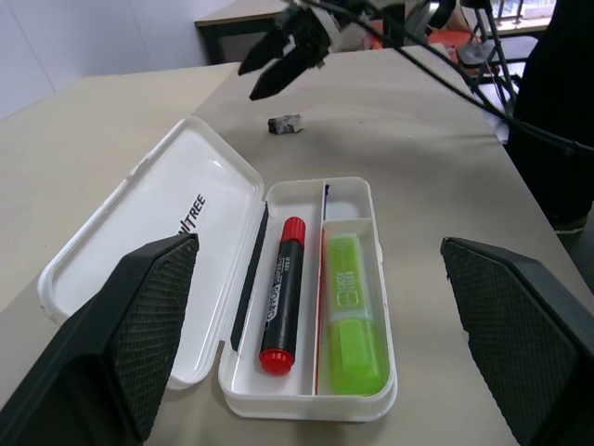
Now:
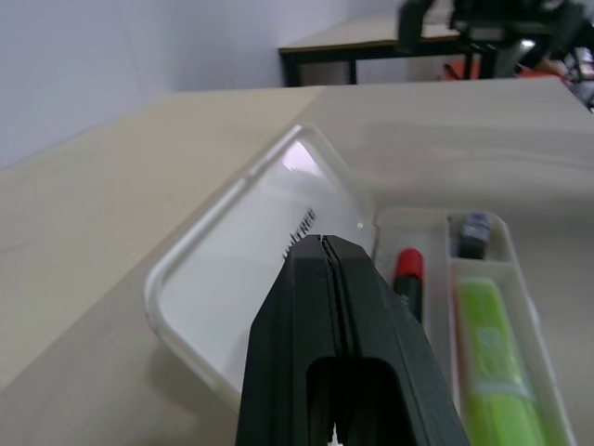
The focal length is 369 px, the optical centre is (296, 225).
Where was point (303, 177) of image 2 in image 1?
[190, 168]
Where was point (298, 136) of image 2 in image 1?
[183, 129]
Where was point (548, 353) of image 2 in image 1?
[390, 285]
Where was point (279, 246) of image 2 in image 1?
[163, 228]
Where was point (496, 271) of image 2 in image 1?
[357, 227]
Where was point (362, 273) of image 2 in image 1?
on the gripper
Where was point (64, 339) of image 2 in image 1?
out of view
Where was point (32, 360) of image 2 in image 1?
out of view
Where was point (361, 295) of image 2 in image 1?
on the gripper
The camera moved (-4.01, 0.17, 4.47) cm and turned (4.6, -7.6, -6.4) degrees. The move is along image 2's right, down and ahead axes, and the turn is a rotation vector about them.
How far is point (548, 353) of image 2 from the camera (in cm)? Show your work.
Same point in image 1: (390, 285)
Lens distortion: small
Without the rotation = (390, 285) rotated by (-4.6, 7.6, 6.4) degrees = (437, 333)
Disparity in x = 437 - 548 = -111 px
Pixels from centre = 437 - 296 = 141 px
Depth = (focal length × move right - pixels from centre × move ahead) / disparity = (369 × (-4.01) - 141 × 4.47) / (-111) = (-1479.69 - 630.27) / (-111) = -2109.96 / (-111) = 19.0 cm
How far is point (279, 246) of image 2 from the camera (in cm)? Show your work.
Same point in image 1: (163, 228)
Lens distortion: small
Without the rotation = (163, 228) rotated by (-4.6, 7.6, 6.4) degrees = (215, 245)
Disparity in x = 215 - 279 = -64 px
Pixels from centre = 215 - 296 = -81 px
Depth = (focal length × move right - pixels from centre × move ahead) / disparity = (369 × (-4.01) - (-81) × 4.47) / (-64) = (-1479.69 - (-362.07)) / (-64) = -1117.62 / (-64) = 17.5 cm
